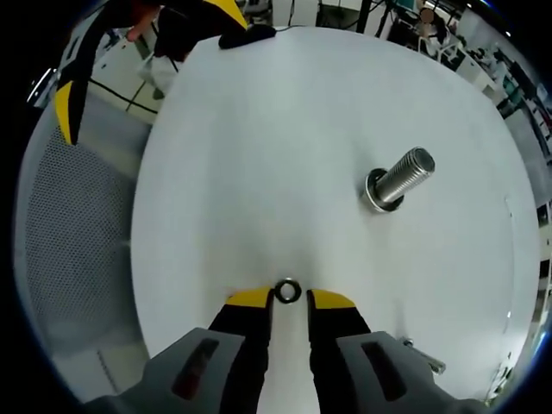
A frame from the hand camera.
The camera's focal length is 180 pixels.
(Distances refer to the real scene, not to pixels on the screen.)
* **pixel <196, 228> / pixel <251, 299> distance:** 7.4 centimetres
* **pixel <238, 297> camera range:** 9.0 centimetres
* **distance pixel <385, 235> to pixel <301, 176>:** 8.2 centimetres
